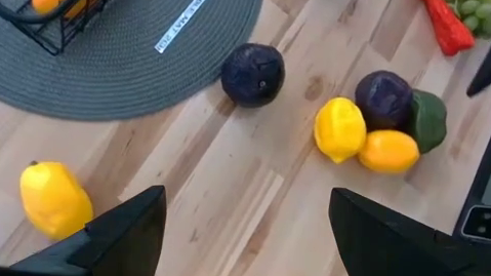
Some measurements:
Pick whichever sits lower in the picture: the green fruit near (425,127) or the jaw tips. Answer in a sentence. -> The jaw tips are lower in the picture.
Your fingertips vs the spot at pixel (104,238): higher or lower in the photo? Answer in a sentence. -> In the photo, the fingertips appear higher than the spot at pixel (104,238).
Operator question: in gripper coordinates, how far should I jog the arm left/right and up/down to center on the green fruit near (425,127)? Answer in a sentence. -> Move 21.2cm right and 5.1cm down.
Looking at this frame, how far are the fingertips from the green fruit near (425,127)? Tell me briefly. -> Around 33.6cm to the green fruit near (425,127).
